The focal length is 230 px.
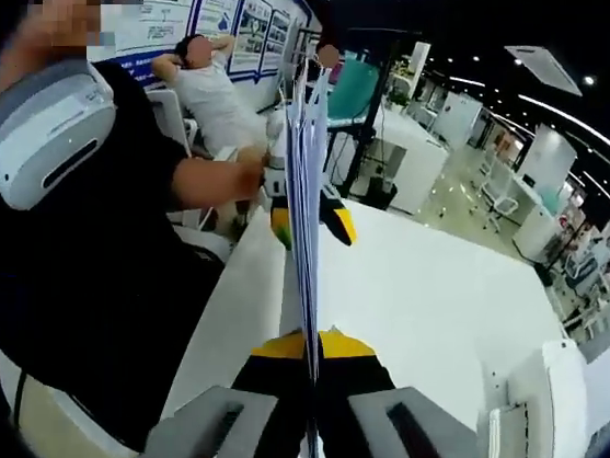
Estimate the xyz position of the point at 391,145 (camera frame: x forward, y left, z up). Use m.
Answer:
(1.960, -0.808, 0.790)

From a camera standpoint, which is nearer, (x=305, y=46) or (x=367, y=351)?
(x=367, y=351)

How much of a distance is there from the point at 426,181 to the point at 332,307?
191.4 centimetres

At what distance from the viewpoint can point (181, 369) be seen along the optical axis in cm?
24.6

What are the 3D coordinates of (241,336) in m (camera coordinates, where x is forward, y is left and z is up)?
(0.312, 0.097, -0.162)

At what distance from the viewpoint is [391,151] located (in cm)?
201.3

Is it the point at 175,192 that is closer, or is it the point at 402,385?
the point at 402,385

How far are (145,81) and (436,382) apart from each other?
1.980 metres

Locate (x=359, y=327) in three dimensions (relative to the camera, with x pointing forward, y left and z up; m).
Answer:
(0.365, -0.093, -0.170)

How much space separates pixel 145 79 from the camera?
3.366 ft

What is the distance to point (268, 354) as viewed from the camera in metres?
0.086

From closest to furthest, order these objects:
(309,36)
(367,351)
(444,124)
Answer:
(367,351)
(444,124)
(309,36)

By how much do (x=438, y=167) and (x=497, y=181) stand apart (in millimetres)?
1588

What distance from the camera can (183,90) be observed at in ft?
3.528

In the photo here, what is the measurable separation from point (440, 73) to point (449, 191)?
340.1 cm

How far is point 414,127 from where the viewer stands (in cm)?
209.1

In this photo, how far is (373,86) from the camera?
750 millimetres

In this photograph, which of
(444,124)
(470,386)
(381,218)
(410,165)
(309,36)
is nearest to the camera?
(470,386)

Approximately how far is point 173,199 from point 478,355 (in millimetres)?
701

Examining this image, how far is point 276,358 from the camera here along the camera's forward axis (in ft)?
0.272

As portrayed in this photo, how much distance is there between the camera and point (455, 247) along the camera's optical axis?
605 millimetres

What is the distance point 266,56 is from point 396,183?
9.072 ft

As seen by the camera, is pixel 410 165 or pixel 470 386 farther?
pixel 410 165
